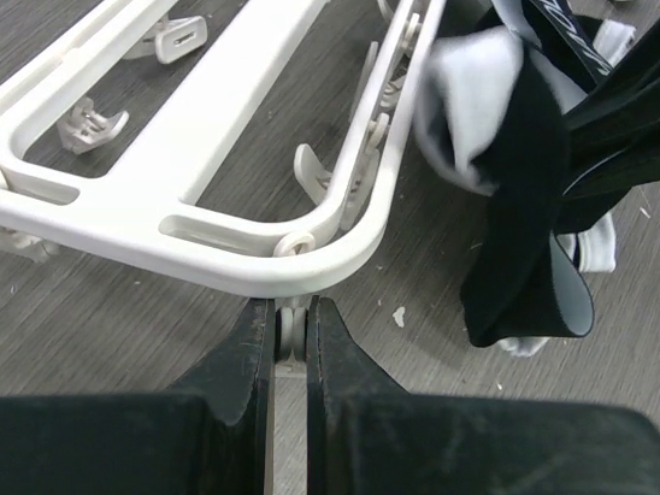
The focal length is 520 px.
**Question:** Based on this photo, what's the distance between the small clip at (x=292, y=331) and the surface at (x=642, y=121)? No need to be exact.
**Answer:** Around 4 in

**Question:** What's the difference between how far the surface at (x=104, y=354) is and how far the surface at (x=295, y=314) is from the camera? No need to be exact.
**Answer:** Around 4 in

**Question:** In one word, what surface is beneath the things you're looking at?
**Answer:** Floor

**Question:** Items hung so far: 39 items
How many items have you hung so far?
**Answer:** I have hung 39 items so far.

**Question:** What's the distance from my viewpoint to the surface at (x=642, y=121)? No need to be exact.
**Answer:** Around 6 in

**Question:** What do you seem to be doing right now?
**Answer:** I seem to be gripping part of a white plastic hanging rack with clips, perhaps to hang up or take down some laundry.

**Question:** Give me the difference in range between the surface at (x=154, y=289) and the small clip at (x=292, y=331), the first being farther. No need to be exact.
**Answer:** Around 5 in

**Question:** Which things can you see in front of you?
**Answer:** I can see a white plastic frame with clips, some black, white and grey fabric items, and the dark jaws of my gripper.

